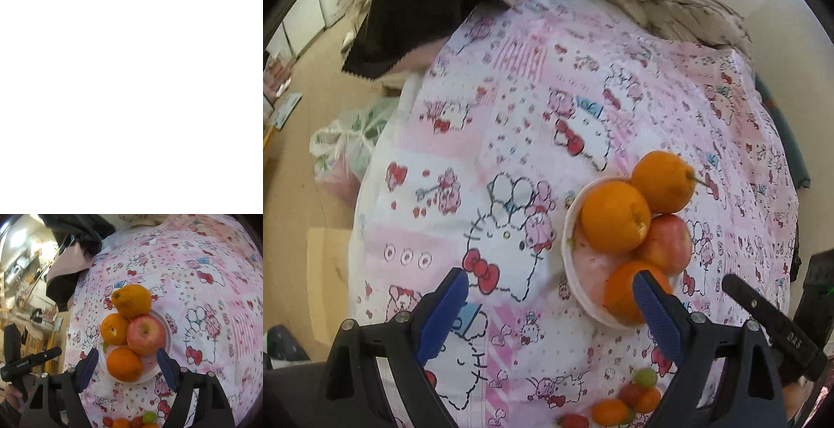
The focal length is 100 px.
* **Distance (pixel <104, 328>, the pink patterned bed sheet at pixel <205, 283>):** 297 mm.
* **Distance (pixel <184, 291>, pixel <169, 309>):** 70 mm.
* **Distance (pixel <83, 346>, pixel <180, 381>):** 340 mm.
